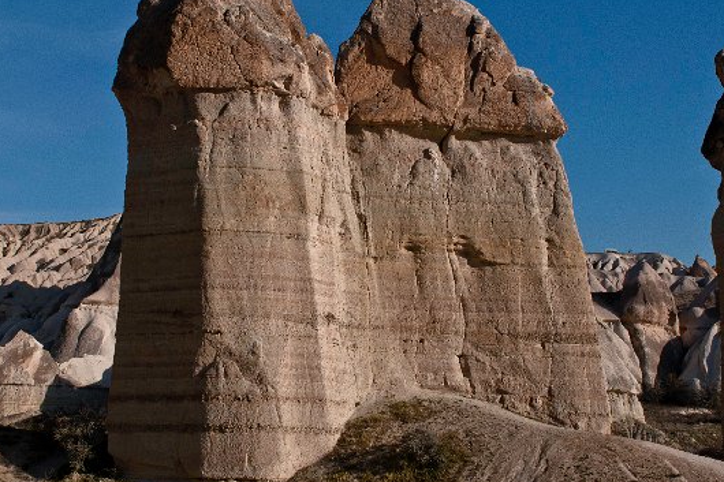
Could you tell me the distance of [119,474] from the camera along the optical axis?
24.4m

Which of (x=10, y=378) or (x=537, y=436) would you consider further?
(x=10, y=378)

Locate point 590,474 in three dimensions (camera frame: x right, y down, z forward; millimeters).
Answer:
(3816, 3895, 23706)

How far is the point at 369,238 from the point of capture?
2891 centimetres

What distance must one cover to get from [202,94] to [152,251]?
2919 millimetres

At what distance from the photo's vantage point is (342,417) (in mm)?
25874

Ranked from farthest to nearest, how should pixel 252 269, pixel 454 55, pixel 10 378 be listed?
pixel 10 378 → pixel 454 55 → pixel 252 269

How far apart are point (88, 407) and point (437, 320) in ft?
28.8

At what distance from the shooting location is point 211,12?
81.8 ft

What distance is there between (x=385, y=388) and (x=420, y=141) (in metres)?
5.45

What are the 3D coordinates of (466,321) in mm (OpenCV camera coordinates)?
(2155, 1662, 29255)

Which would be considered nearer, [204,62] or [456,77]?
[204,62]

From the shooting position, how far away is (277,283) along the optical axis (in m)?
24.7

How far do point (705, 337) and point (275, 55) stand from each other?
103ft

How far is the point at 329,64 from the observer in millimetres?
28601

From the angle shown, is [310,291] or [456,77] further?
[456,77]

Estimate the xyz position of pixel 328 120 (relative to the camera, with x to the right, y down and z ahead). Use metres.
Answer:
(-0.66, -2.38, 27.96)

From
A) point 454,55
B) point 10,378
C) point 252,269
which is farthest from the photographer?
point 10,378

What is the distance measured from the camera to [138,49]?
2547 centimetres

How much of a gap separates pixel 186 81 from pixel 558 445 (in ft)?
30.1

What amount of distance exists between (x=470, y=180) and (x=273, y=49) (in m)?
6.40

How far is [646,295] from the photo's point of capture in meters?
53.7

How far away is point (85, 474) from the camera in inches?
957
